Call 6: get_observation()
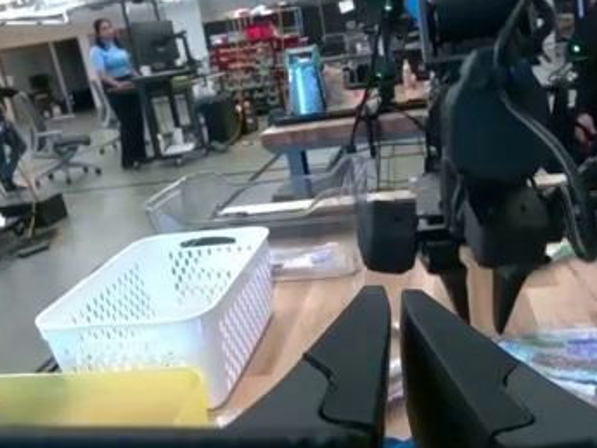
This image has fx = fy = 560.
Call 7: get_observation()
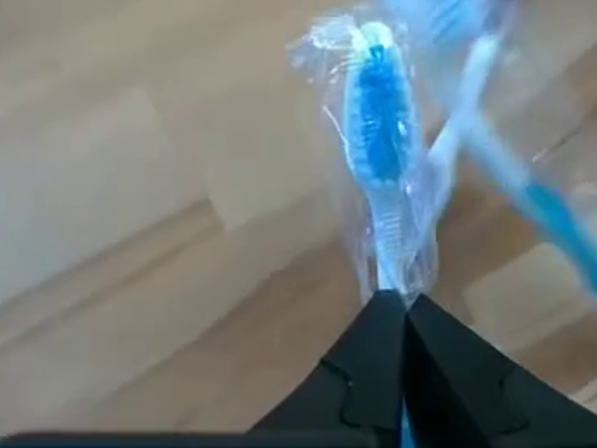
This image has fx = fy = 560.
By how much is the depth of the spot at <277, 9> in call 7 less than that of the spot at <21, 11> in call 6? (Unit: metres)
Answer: 5.40 metres
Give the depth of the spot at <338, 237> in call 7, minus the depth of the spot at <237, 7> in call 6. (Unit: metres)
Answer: -5.46 metres
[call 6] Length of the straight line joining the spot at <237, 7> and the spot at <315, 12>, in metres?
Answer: 0.80 metres
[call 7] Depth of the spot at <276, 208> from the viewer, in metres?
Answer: 0.14 metres
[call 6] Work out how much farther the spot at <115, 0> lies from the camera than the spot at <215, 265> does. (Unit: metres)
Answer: 4.98 metres
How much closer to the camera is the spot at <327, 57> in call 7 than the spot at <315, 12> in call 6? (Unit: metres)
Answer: 5.24 metres
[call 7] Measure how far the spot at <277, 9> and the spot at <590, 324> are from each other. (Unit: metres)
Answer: 0.12 metres
